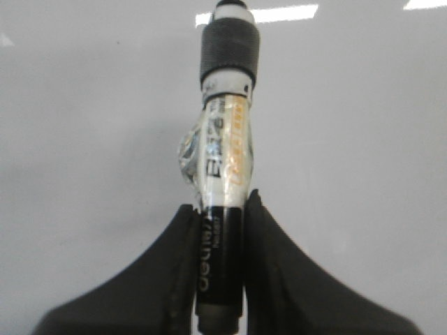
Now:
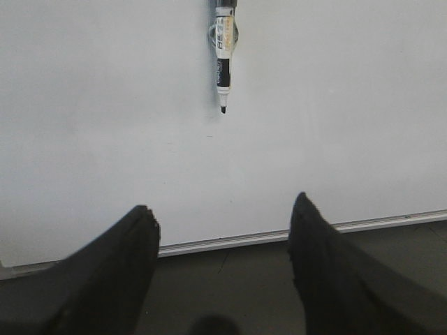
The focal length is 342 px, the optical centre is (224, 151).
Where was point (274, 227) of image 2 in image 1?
out of view
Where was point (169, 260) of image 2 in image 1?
out of view
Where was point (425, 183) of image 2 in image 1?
out of view
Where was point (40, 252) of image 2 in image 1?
out of view
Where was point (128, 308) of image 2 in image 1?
on the gripper
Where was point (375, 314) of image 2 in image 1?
on the gripper
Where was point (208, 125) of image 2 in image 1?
hidden
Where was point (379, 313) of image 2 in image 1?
on the gripper
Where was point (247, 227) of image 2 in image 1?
out of view
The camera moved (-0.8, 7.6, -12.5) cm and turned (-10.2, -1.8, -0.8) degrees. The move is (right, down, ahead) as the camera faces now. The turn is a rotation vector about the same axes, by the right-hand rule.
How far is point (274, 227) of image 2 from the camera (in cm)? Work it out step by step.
Same point in image 1: out of view, so can't triangulate
Estimated depth ≈ 47.3 cm
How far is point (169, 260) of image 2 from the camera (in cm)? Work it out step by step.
Same point in image 1: out of view, so can't triangulate
Estimated depth ≈ 47.7 cm
